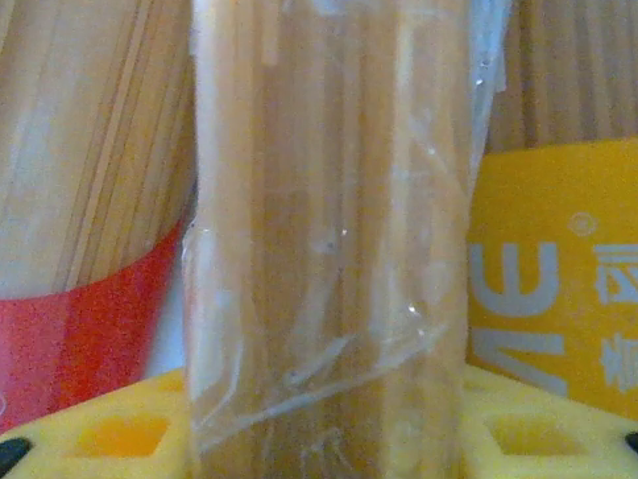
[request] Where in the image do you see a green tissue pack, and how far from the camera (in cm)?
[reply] I don't see a green tissue pack.
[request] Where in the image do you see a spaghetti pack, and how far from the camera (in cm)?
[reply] (331, 198), 6.3 centimeters
